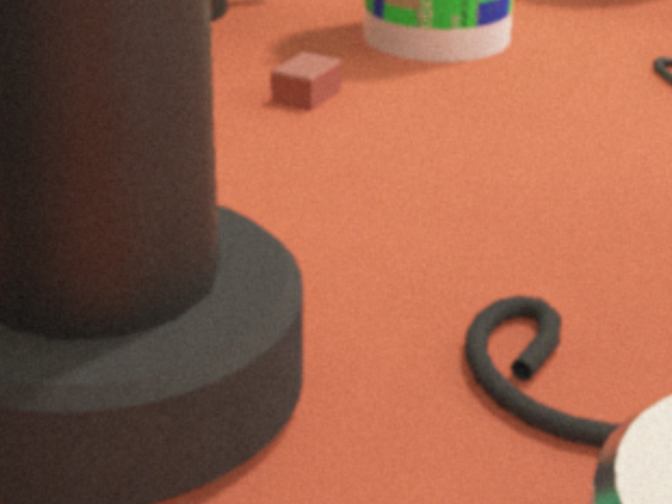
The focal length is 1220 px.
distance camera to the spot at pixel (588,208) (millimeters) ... 419
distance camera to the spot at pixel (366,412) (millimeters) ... 318
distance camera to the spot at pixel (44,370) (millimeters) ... 272
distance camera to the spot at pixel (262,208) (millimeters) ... 417
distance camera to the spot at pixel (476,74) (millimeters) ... 530
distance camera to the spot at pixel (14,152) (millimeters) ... 261
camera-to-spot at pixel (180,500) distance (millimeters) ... 288
